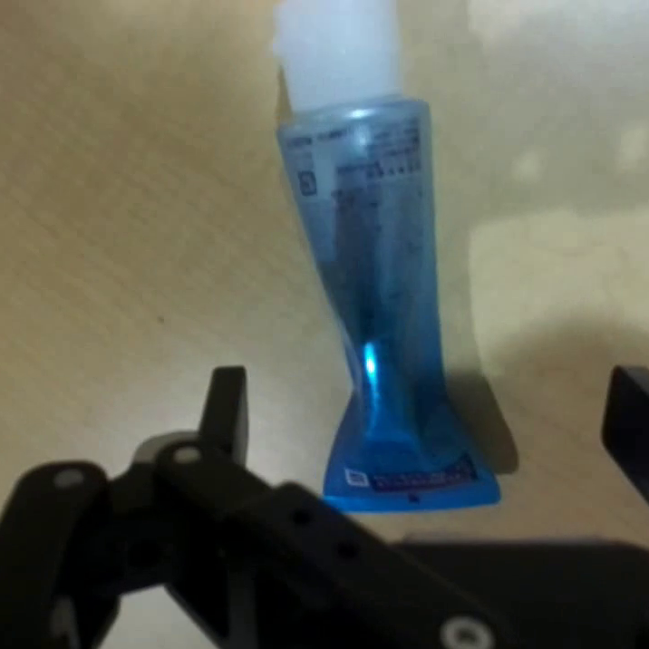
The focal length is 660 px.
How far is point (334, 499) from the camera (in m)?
0.205
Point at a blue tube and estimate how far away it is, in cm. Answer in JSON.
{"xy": [404, 465], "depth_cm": 19.6}
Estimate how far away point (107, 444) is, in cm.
24.7
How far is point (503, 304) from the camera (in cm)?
20.0
